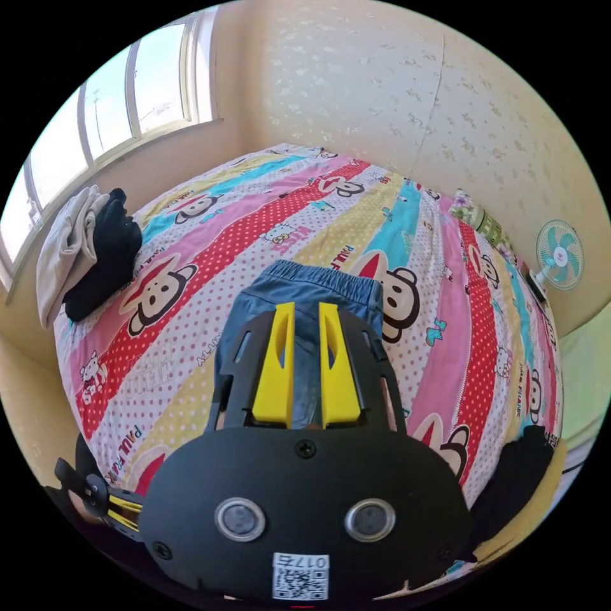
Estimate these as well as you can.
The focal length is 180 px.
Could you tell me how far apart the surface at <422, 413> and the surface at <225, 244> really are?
512 millimetres.
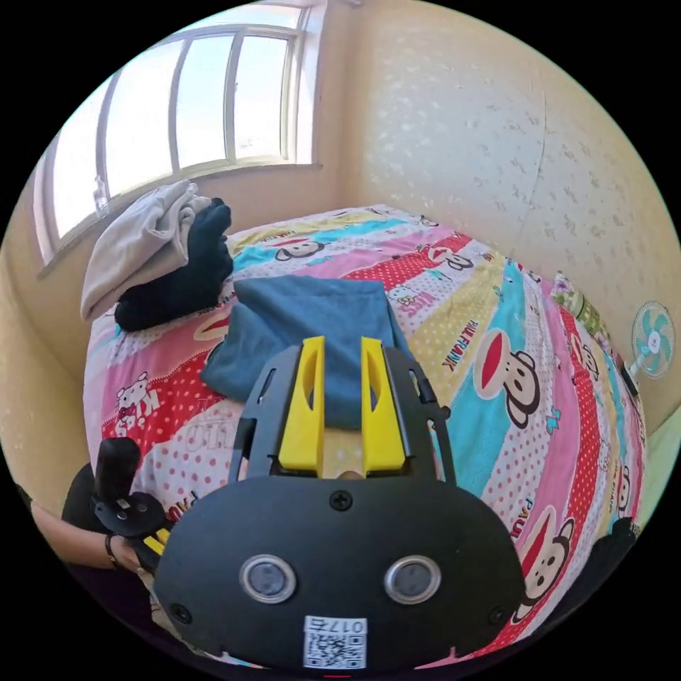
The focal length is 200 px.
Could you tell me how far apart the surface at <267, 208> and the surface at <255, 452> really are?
1352 millimetres.
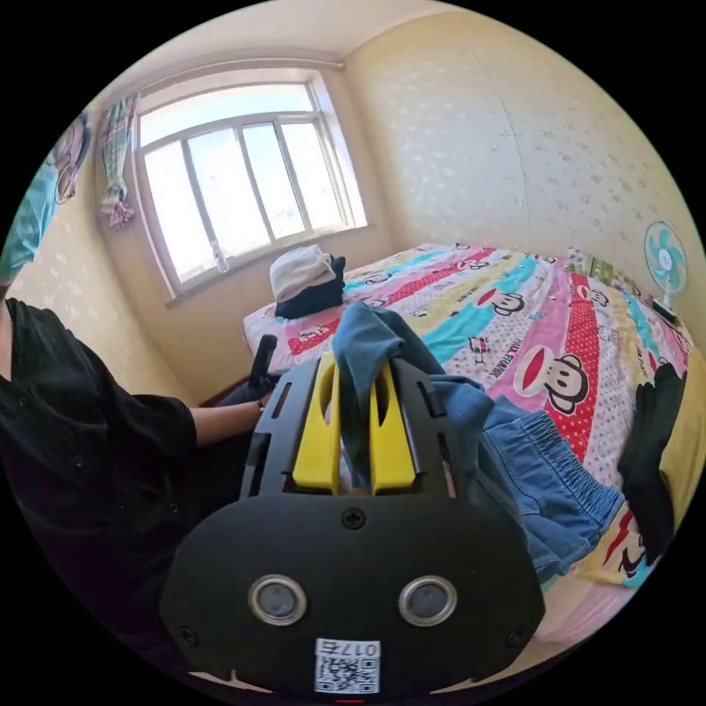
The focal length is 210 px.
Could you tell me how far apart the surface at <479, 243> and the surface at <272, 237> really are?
1585 millimetres.
